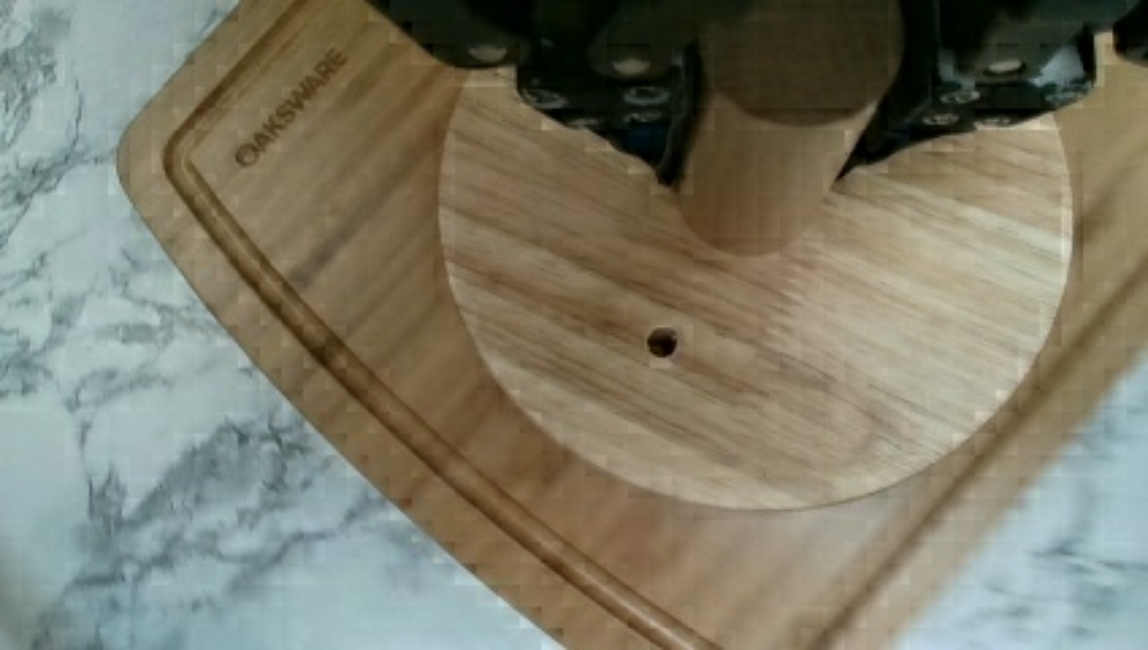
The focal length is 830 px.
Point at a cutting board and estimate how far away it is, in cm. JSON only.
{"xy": [356, 190], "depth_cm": 27.2}
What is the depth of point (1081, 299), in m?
0.254
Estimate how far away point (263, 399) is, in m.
0.285
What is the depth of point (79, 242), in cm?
29.9
